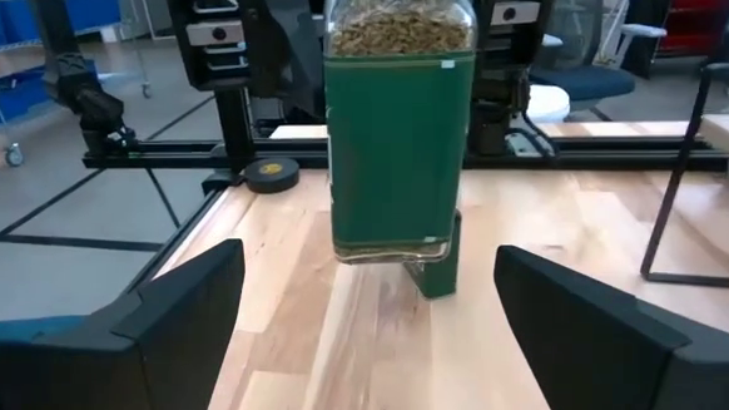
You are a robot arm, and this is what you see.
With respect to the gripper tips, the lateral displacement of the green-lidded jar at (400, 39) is 0.8 centimeters to the right.
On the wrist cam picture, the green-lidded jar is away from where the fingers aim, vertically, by 5.6 centimeters up.
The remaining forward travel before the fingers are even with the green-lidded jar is 2.1 centimeters.
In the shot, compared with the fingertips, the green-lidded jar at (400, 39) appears higher.
